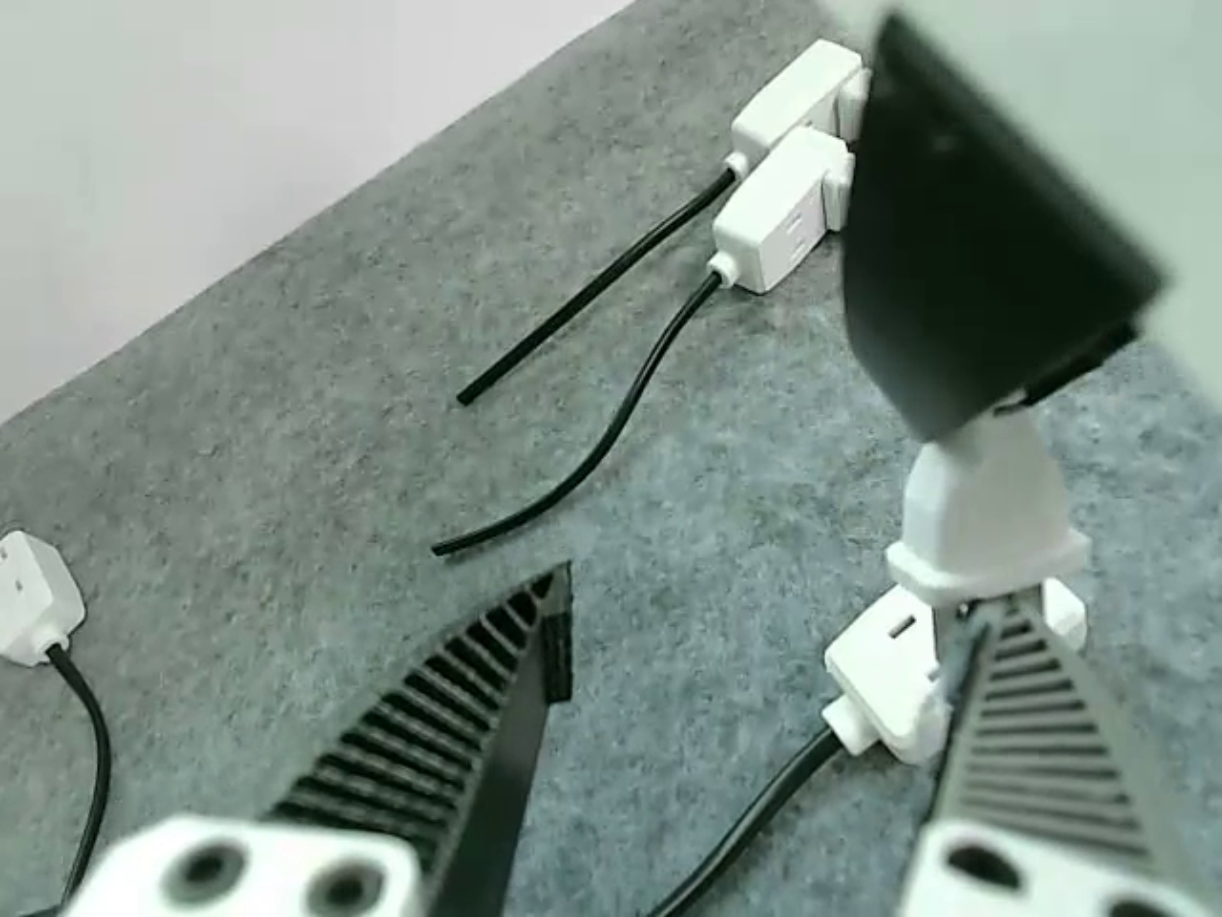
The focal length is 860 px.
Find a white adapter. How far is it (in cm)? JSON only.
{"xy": [41, 597], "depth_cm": 30.5}
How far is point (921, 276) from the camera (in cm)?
6.8
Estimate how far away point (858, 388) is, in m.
0.240
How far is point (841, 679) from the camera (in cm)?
18.1
